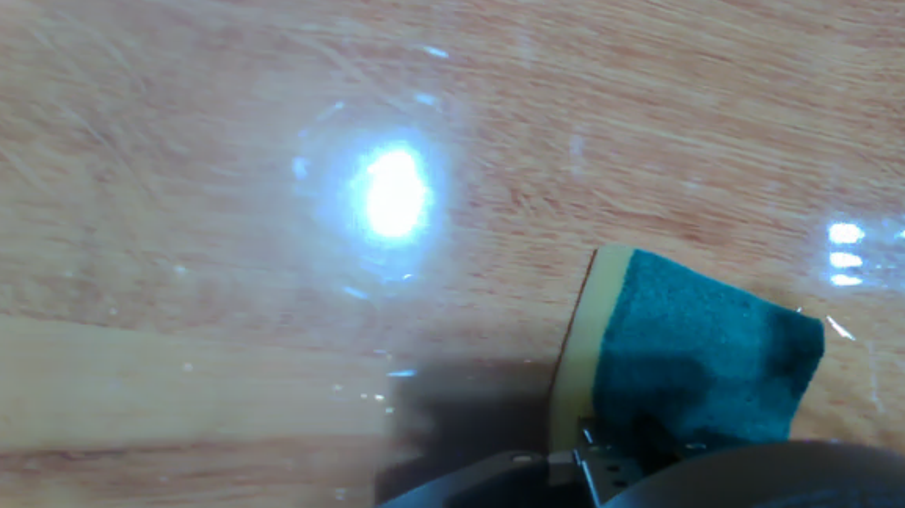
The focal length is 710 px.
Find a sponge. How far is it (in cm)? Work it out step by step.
Position in the image: (689, 355)
Endpoints: (566, 340), (792, 415)
Size in the image = √((792 - 566)² + (415 - 340)²) = 238 px
Actual size ≈ 7.6 cm
Distance = focal length · actual size / size in the image = 710 · 7.6 / 238 = 22.7 cm
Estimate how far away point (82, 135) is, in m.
0.220
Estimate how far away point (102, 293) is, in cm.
22.0
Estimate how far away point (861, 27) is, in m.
0.256
